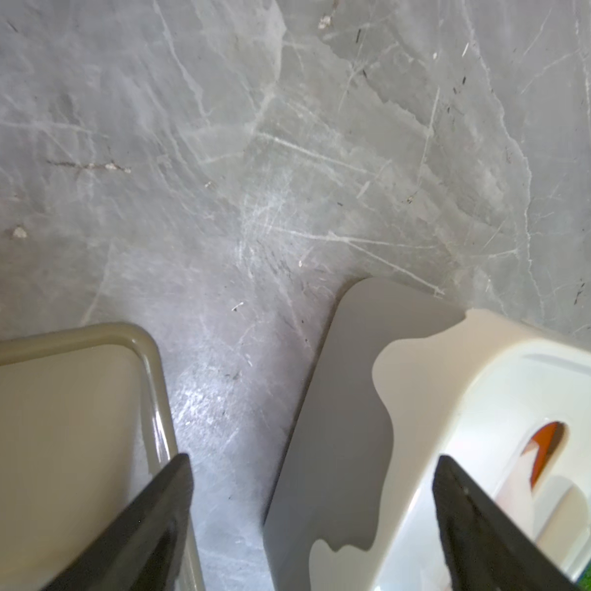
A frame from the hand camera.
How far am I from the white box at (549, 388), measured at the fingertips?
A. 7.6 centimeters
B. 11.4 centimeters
B. 11.4 centimeters
